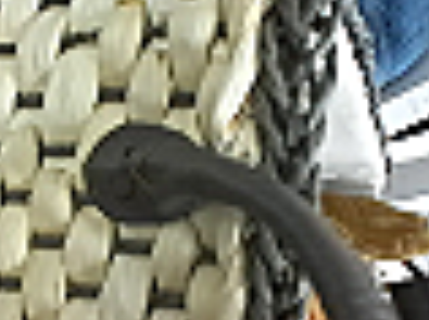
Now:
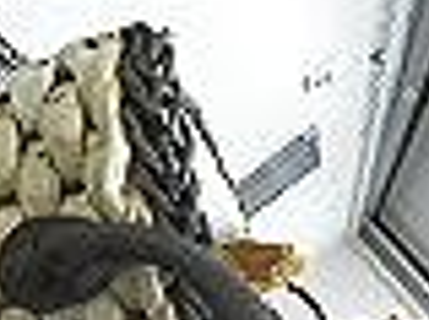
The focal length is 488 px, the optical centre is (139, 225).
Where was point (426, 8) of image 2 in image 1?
out of view
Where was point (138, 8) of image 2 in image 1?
out of view
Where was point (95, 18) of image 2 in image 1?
out of view
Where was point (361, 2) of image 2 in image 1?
out of view
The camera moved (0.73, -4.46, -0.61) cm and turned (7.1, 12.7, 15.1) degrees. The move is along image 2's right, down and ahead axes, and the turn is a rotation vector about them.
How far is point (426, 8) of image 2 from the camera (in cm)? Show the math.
Same point in image 1: out of view, so can't triangulate
Depth by eye ≈ 128.6 cm
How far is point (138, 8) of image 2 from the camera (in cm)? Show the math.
Same point in image 1: out of view, so can't triangulate
Depth by eye ≈ 84.9 cm
